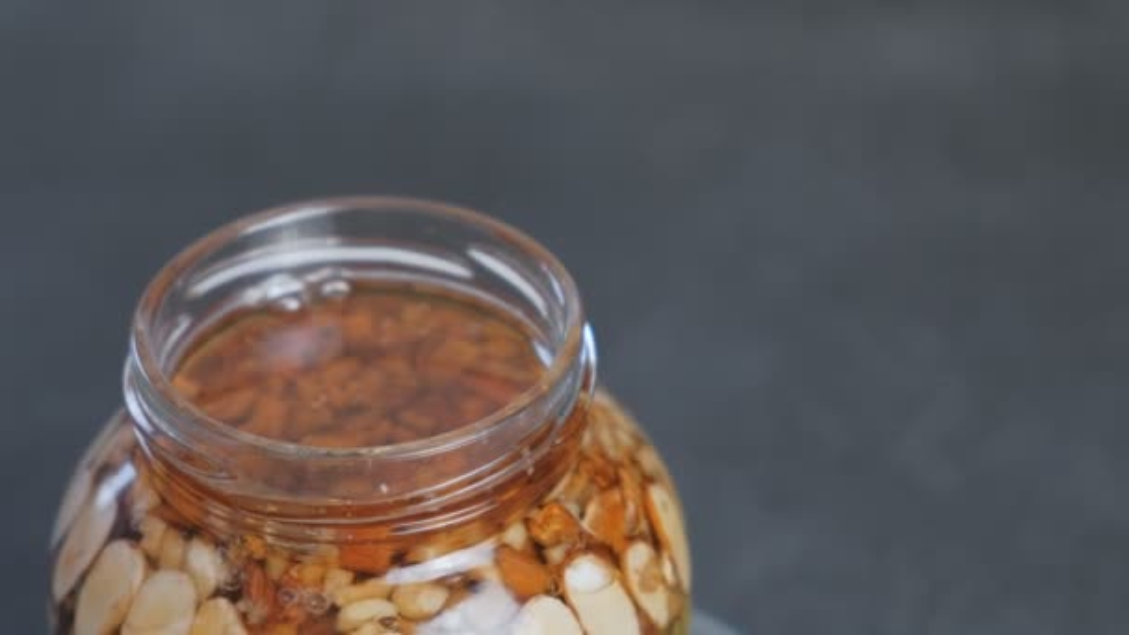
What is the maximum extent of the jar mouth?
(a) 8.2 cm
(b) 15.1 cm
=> a
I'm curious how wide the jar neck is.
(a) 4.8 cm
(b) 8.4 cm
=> b
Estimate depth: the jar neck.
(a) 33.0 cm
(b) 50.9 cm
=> b
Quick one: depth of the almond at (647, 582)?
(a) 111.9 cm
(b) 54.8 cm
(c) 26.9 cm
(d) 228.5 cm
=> b
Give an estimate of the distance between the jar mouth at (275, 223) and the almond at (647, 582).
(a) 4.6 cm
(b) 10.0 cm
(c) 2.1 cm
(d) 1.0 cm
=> b
